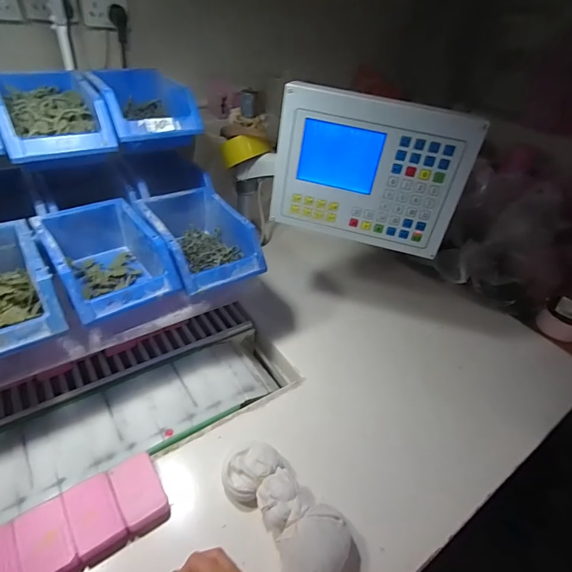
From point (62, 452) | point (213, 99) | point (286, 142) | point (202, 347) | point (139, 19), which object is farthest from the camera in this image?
point (213, 99)

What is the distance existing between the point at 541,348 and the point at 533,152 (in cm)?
63.4

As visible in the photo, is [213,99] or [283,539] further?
[213,99]

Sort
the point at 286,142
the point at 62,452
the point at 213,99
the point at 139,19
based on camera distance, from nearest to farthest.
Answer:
1. the point at 62,452
2. the point at 286,142
3. the point at 139,19
4. the point at 213,99

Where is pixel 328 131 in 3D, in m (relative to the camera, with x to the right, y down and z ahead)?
(0.055, -0.200, 0.490)

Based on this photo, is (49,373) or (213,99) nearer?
(49,373)

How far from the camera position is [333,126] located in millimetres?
485

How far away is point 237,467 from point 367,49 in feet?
4.066

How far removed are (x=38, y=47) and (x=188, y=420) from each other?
738mm

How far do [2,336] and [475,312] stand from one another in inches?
27.61

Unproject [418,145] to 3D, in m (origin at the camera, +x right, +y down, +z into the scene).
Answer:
(0.165, -0.175, 0.470)

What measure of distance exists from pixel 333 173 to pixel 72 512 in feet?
1.620

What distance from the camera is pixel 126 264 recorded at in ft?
1.810

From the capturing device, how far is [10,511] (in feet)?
1.265

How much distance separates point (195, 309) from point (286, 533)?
0.280m

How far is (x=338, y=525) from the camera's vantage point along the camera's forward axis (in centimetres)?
38.3

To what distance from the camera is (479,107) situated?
1.299 meters

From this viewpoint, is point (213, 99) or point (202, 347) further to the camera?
point (213, 99)

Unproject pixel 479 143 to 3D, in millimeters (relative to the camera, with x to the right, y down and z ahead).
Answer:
(230, -170, 450)

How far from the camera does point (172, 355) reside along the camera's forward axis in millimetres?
571

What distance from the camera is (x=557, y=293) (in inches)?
28.31

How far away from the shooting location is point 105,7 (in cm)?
73.8

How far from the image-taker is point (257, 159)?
0.719 m
